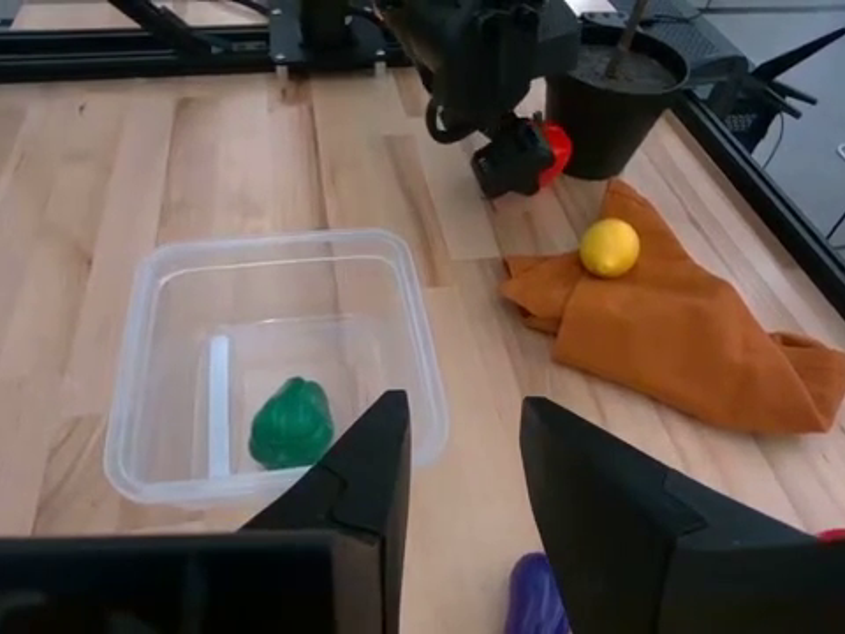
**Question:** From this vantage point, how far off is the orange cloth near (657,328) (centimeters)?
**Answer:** 38

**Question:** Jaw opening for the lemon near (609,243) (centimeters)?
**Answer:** 4

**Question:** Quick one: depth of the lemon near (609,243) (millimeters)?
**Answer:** 429

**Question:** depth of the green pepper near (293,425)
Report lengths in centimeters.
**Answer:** 31

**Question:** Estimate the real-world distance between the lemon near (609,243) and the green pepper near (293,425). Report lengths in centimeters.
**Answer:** 27

